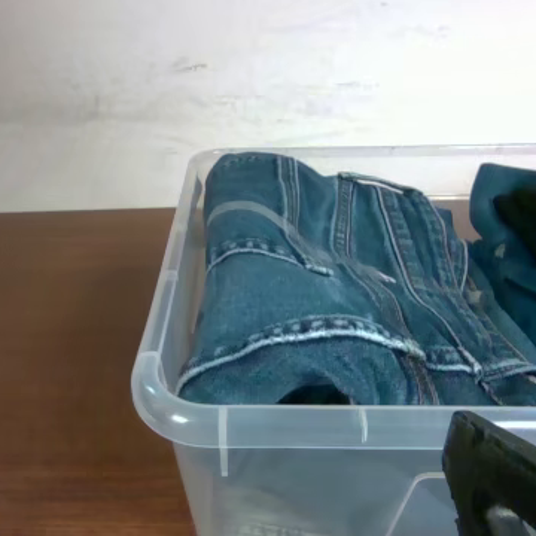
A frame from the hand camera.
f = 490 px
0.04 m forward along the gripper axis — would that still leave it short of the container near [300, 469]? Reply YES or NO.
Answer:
YES
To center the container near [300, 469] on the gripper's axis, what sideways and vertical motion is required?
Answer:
0.033 m to the right, 0.080 m down
